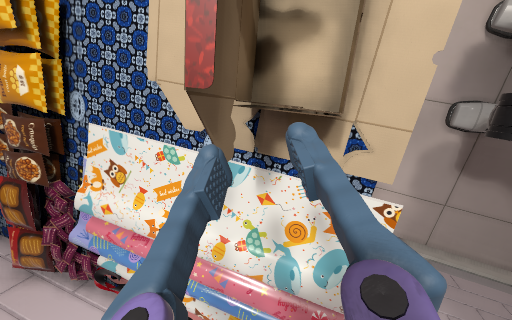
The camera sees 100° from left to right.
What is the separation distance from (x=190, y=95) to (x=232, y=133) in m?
0.10

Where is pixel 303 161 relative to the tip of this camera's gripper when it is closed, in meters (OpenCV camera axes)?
(0.021, 0.004, -0.037)

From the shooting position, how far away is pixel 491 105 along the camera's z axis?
2.475 feet

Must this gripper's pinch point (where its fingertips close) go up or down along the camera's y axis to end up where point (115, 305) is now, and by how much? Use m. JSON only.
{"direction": "down", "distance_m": 0.048}

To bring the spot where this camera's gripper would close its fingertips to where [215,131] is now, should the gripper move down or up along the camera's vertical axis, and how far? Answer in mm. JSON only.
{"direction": "up", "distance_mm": 21}

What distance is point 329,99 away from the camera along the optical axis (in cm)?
28.5

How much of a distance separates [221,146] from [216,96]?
4.4 cm

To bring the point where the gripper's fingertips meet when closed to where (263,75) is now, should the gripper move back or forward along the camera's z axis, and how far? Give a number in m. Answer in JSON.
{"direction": "forward", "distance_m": 0.167}

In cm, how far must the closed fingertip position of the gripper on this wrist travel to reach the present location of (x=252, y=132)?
19.9

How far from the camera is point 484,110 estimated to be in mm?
765

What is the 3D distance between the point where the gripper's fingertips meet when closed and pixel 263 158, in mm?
199

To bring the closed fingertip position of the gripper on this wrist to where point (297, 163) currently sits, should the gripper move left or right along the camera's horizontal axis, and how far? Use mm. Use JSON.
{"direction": "right", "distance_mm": 20}

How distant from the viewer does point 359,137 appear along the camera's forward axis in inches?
11.40

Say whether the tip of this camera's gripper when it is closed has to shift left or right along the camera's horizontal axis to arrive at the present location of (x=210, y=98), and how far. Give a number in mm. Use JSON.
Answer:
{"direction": "left", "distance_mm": 38}

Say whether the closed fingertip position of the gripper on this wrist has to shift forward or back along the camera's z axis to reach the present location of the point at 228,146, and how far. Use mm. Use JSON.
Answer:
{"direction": "forward", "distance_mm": 86}

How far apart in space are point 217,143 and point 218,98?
0.04 meters

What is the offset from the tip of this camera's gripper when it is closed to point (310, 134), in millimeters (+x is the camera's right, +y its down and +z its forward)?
(28, -11, -20)

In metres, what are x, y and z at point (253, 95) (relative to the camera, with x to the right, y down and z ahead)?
(-0.004, -0.093, 0.313)

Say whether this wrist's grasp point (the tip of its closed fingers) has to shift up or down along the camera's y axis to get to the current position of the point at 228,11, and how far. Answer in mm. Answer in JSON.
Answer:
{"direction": "up", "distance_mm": 127}

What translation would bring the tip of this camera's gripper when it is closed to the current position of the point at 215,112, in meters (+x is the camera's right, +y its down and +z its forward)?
(-0.036, -0.038, 0.052)
